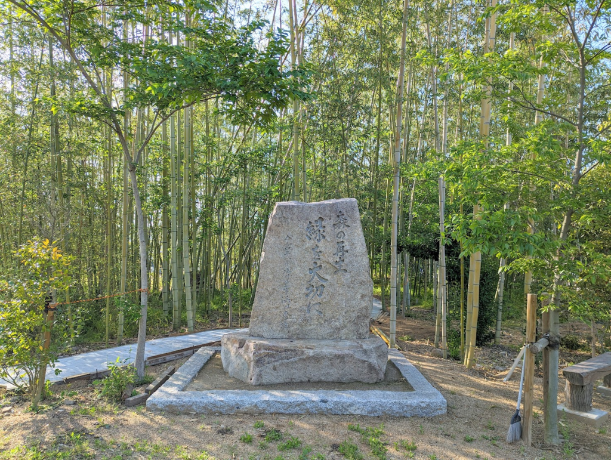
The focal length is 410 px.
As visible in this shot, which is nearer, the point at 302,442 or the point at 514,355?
the point at 302,442

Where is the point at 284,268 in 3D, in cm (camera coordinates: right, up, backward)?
(-21, -40, -420)

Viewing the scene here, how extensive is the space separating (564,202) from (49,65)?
18.3 ft

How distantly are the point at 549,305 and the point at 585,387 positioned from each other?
1150 mm

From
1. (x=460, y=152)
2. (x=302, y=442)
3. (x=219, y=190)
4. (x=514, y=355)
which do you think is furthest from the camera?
(x=219, y=190)

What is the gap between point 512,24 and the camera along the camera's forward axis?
304 cm

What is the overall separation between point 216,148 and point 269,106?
454 cm

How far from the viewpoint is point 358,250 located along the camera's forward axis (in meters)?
4.19

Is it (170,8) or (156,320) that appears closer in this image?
(170,8)

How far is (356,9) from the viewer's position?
664 centimetres

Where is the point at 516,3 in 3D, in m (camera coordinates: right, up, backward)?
(1.55, 1.66, -3.00)

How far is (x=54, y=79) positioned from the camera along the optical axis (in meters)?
4.99

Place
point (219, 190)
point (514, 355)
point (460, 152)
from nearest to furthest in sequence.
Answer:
1. point (460, 152)
2. point (514, 355)
3. point (219, 190)

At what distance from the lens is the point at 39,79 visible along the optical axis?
5.00 m

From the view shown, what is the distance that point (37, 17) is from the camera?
3230mm

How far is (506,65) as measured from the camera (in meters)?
2.94

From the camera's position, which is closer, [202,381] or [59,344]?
[59,344]

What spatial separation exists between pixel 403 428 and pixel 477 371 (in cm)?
209

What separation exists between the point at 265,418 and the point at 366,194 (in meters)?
5.30

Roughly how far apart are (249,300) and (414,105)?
6.22 m

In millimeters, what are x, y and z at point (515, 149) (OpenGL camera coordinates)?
(1684, 645, -3273)

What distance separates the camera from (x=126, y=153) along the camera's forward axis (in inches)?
144

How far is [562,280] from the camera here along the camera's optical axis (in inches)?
116
